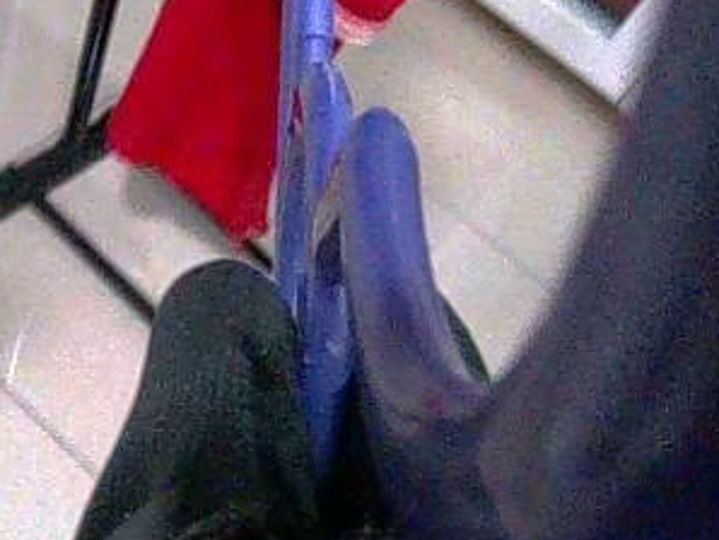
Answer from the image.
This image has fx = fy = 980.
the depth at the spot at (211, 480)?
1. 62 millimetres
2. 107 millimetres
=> 1.
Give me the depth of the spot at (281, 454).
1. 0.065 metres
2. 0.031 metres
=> 1.
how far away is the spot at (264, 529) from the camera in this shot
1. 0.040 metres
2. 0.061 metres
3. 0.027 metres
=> 2.
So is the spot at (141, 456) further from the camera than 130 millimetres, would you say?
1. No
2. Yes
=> 1.
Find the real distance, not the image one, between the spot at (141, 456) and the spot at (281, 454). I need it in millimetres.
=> 10 millimetres
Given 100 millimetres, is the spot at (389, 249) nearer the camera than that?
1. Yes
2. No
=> 1.
